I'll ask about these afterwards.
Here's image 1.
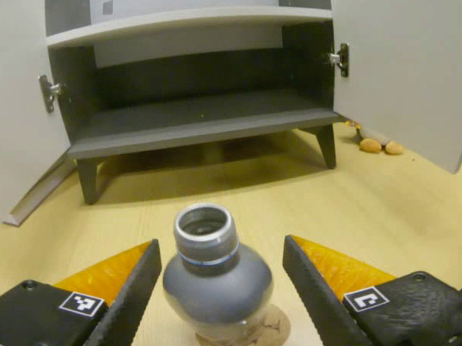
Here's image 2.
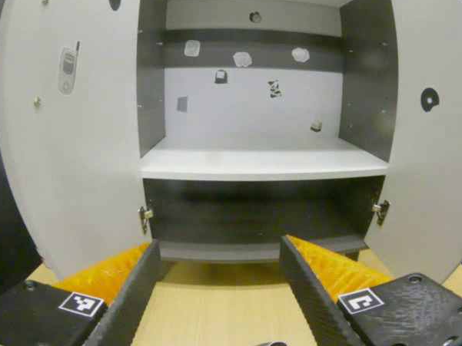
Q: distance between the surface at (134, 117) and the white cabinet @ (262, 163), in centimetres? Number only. 23.7
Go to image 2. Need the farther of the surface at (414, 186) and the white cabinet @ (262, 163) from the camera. white cabinet @ (262, 163)
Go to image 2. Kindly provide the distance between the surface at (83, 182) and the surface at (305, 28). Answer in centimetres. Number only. 64.1
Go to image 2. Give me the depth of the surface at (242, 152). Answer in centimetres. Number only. 51.2
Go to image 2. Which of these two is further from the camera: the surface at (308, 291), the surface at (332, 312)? surface at (308, 291)
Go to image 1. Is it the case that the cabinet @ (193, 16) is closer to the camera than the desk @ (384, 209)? yes
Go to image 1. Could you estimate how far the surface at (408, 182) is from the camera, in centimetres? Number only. 38.1
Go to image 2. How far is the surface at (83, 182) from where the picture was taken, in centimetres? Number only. 21.8
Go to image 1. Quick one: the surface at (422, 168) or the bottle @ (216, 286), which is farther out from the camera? surface at (422, 168)
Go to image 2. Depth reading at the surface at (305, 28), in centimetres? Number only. 52.2
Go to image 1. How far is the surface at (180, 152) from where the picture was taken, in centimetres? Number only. 55.0
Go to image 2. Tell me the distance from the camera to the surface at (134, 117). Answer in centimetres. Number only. 35.1
